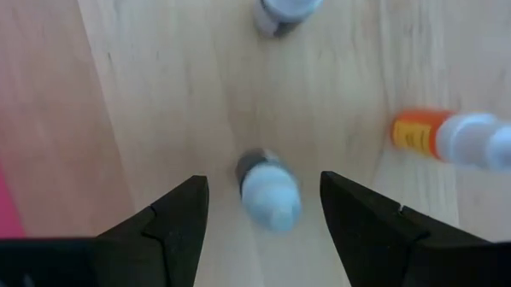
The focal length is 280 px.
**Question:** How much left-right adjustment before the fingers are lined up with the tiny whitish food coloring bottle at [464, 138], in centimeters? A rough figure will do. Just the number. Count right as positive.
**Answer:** 6

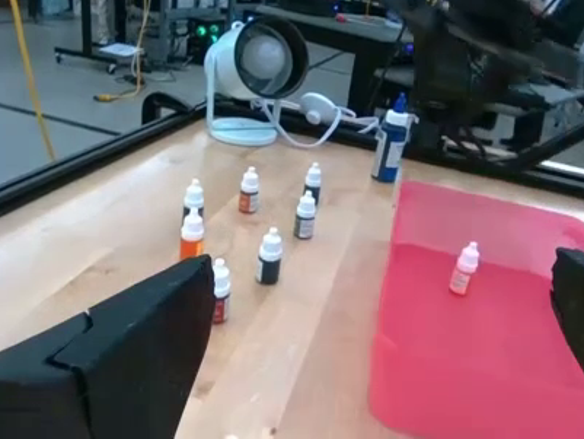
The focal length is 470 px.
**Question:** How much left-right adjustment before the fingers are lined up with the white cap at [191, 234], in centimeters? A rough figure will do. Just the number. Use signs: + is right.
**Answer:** -12

